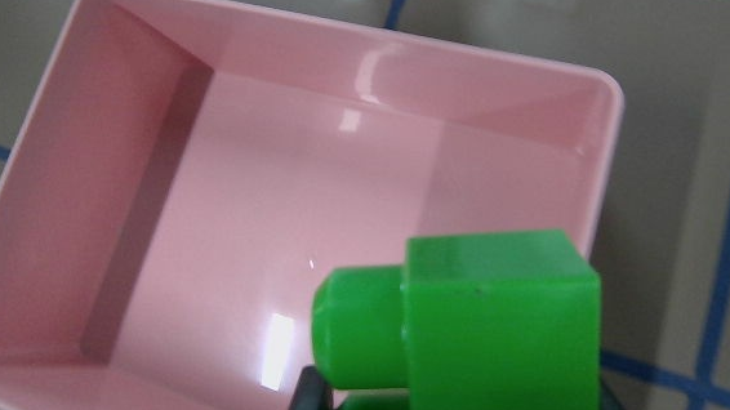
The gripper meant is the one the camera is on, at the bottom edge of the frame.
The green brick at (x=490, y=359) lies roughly 48 millimetres from the fingertips.
